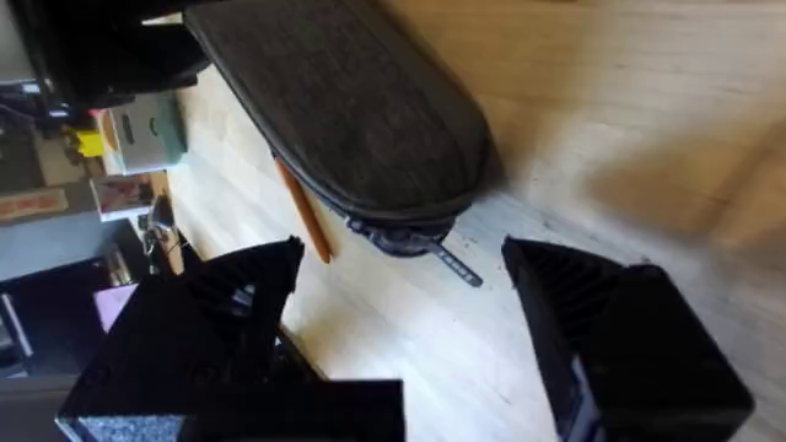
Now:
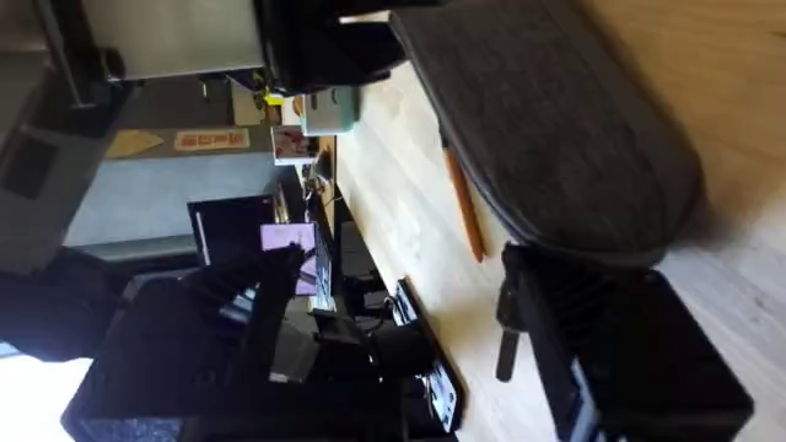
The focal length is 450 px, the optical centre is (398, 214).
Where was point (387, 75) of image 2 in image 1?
[195, 81]
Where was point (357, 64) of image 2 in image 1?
[155, 67]
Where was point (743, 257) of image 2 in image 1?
[529, 189]
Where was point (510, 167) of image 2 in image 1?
[319, 140]
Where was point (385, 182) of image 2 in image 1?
[225, 209]
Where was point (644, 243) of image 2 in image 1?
[448, 192]
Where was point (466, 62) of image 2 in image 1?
[263, 47]
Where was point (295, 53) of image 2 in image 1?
[76, 61]
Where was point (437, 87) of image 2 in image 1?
[237, 73]
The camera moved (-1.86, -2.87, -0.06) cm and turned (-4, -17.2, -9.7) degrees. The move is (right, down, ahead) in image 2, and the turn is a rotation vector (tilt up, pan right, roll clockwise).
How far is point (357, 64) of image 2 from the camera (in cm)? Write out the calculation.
Match in image 1: (155, 67)
Lens distortion: small
Corrected for the turn = (155, 67) rotated by (4, 17.2, 9.7) degrees = (332, 22)
Shift in y = 22 - 64 = -42 px
Pixels from centre = 22 - 214 = -192 px
Depth = (focal length · move down - pixels from centre · move ahead) / shift = (450 · (-2.87) - (-192) · (-0.06)) / (-42) = (-1291.5 - 11.52) / (-42) = -1303.02 / (-42) = 31.0 cm
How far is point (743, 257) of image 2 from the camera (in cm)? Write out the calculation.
Match in image 1: (529, 189)
Lens distortion: small
Corrected for the turn = (529, 189) rotated by (4, 17.2, 9.7) degrees = (701, 190)
Shift in y = 190 - 257 = -67 px
Pixels from centre = 190 - 214 = -24 px
Depth = (focal length · move down - pixels from centre · move ahead) / shift = (450 · (-2.87) - (-24) · (-0.06)) / (-67) = (-1291.5 - 1.44) / (-67) = -1292.94 / (-67) = 19.3 cm
